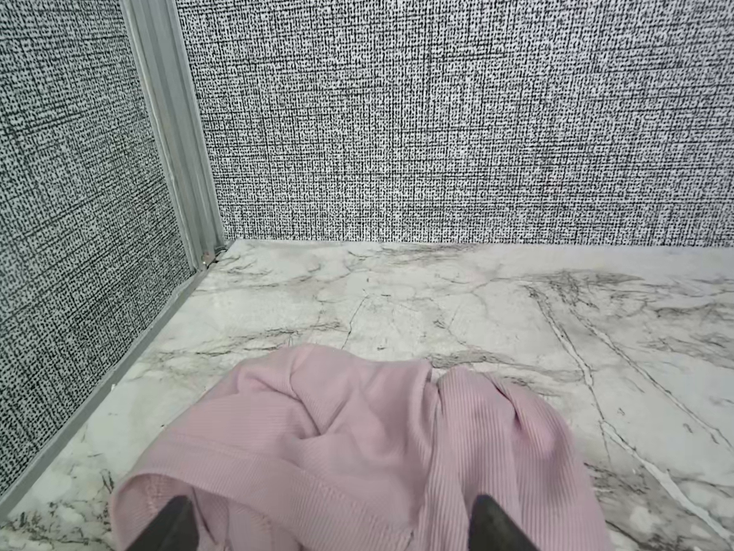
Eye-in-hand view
### Guess how far the pale pink cloth at 357,453 is from the lens.
A: 0.194 metres B: 0.404 metres C: 0.280 metres
A

### is the surface at 537,176 further away than 0.3 metres from cam
A: No B: Yes
B

### For my depth test, please say which of the surface at 397,202 and the surface at 705,359 is the farther object.
A: the surface at 397,202 B: the surface at 705,359
A

### From the camera's point of view, is the surface at 181,199 more than 0.2 metres away?
A: Yes B: No
A

### If you stretched a string from the surface at 397,202 straight to the pale pink cloth at 357,453, how long would it be?
A: 0.170 metres B: 0.358 metres
B

